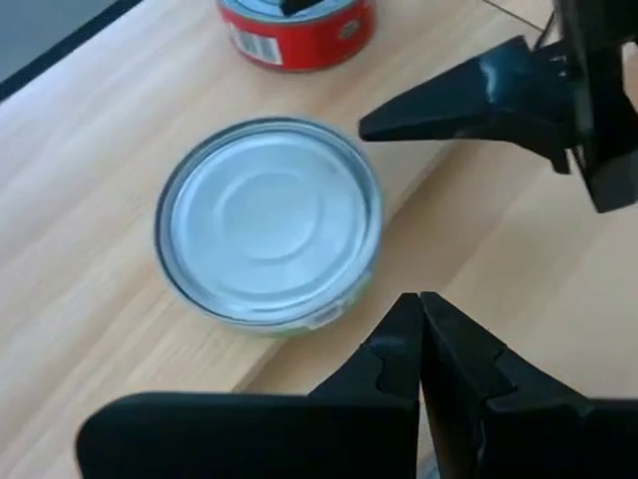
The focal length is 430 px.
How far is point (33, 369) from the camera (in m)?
0.167
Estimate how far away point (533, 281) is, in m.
0.227
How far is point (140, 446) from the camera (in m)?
0.036
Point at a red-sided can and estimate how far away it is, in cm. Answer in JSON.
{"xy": [305, 41], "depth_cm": 20.7}
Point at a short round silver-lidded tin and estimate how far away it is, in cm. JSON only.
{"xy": [269, 218], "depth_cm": 15.4}
